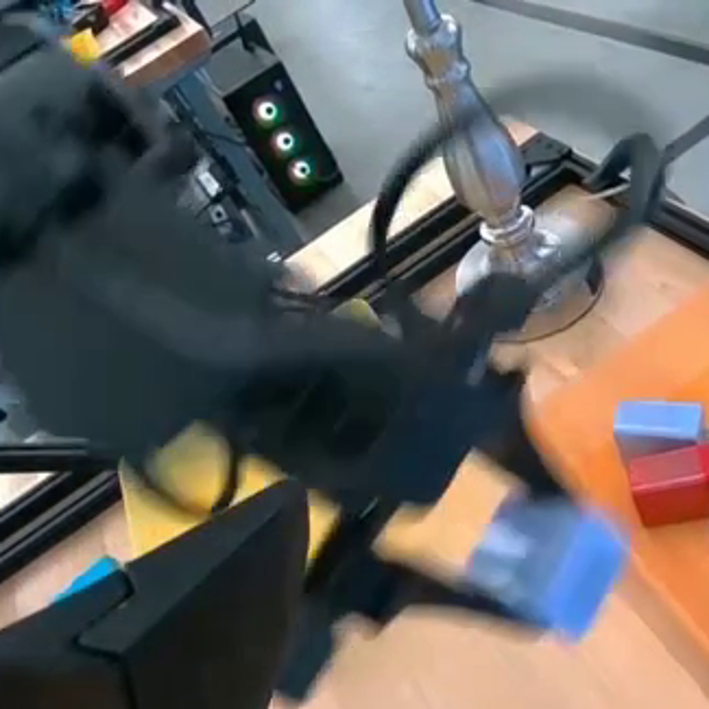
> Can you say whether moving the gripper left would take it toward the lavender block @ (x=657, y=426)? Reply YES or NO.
NO
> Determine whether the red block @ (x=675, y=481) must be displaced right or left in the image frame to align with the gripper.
left
